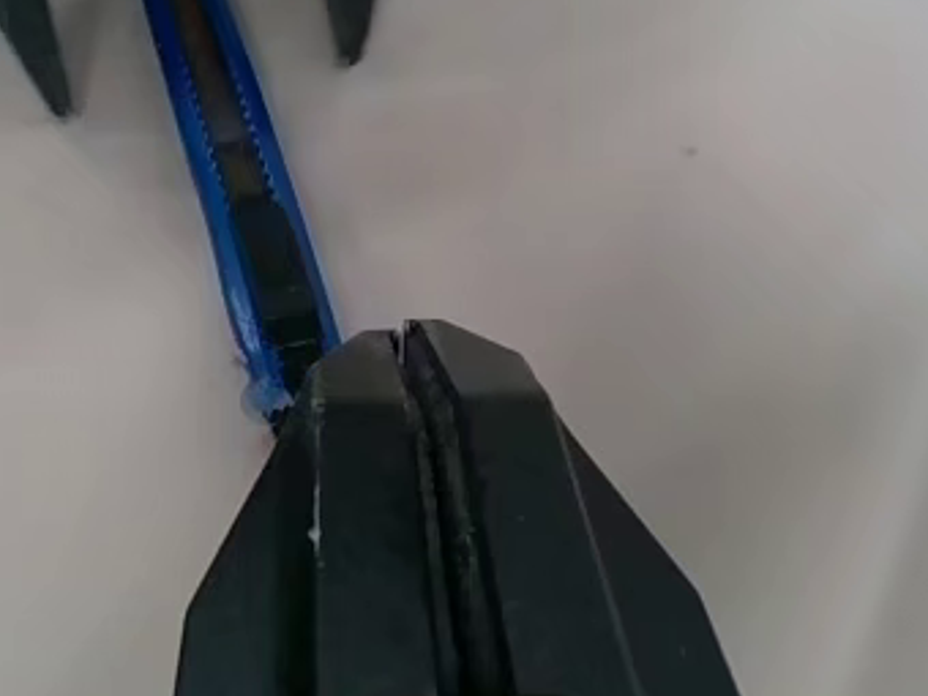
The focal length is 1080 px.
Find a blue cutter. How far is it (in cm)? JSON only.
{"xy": [271, 279], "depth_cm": 15.4}
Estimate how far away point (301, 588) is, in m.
0.062
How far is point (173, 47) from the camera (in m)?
0.181
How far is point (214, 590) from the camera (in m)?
0.064
